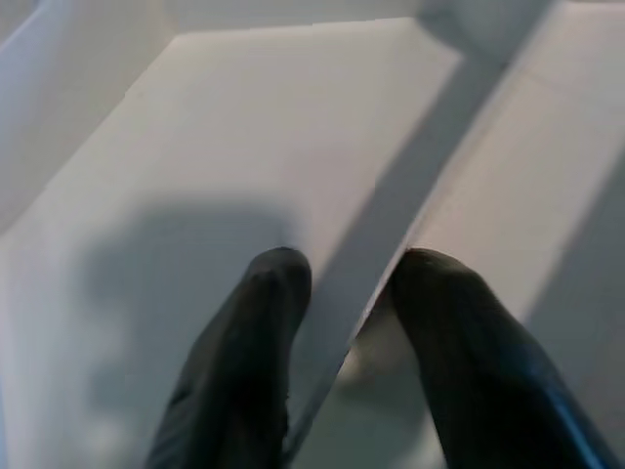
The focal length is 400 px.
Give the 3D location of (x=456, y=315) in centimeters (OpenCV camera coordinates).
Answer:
(2.4, 1.4, 6.8)

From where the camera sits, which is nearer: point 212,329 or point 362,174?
point 212,329

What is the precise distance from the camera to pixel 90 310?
0.498 feet

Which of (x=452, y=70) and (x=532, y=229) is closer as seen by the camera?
(x=532, y=229)

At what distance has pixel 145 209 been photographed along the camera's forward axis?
6.73 inches

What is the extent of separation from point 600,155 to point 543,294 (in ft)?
0.140

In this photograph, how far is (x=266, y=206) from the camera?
0.459 feet

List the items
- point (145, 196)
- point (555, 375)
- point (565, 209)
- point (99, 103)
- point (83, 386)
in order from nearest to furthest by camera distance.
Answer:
1. point (555, 375)
2. point (565, 209)
3. point (83, 386)
4. point (145, 196)
5. point (99, 103)

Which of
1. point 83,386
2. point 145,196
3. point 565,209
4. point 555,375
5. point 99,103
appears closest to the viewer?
point 555,375

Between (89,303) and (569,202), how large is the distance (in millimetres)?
168

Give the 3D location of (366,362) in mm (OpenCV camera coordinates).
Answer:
(11, 29, 89)

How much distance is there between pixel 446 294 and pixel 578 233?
51 mm

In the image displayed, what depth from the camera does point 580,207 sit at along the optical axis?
101 mm

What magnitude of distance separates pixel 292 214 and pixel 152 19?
0.170m

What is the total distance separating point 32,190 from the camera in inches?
8.55

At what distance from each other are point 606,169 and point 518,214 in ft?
0.084

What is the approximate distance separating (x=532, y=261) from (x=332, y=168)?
6.8cm

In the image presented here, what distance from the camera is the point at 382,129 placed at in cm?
13.7

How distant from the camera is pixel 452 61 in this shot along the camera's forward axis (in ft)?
0.456

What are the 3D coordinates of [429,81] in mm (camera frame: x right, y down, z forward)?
(39, -53, 139)

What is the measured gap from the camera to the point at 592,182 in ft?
0.338

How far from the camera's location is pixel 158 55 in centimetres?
23.5

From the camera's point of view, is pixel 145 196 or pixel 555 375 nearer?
pixel 555 375
